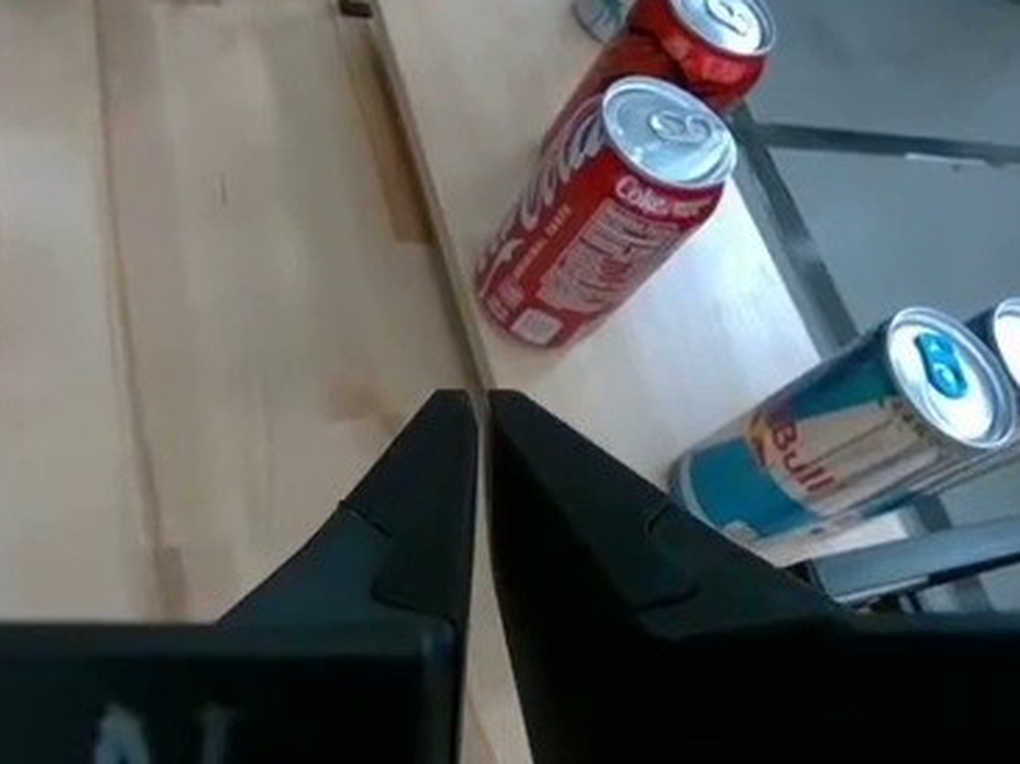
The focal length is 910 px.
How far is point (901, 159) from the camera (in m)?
2.210
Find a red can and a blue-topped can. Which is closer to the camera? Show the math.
Red can: at (621, 195), depth ≈ 32.9 cm
Blue-topped can: at (893, 415), depth ≈ 29.6 cm
Depths: 29.6 < 32.9
Closer to the camera: blue-topped can
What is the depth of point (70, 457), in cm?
36.9
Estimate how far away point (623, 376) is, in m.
0.429
